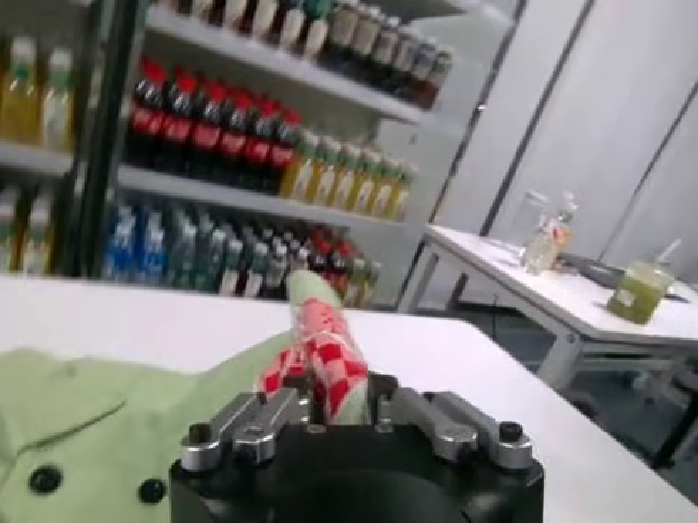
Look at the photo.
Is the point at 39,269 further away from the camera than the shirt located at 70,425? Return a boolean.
True
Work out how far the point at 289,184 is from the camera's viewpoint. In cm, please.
Estimated at 130.8 cm.
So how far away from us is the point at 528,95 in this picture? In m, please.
Roughly 2.465 m.
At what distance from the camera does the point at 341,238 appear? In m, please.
I'd say 1.660 m.
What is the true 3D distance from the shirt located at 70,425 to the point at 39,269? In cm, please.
Roughly 95.4 cm.
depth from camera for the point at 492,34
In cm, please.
The camera is 136.7 cm from the point at 492,34.
